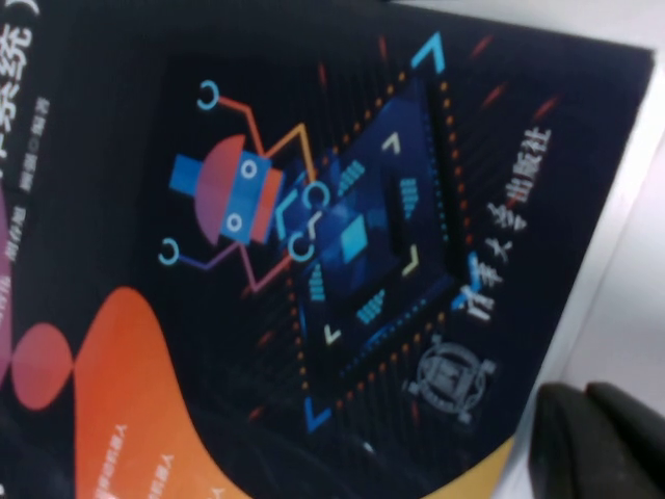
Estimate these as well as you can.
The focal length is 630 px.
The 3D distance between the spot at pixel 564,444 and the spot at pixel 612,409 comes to 0.5 inches.
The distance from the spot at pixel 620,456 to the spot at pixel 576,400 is 0.7 inches.
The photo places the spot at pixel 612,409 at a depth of 4.1 inches.
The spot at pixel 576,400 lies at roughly 4.2 inches from the camera.
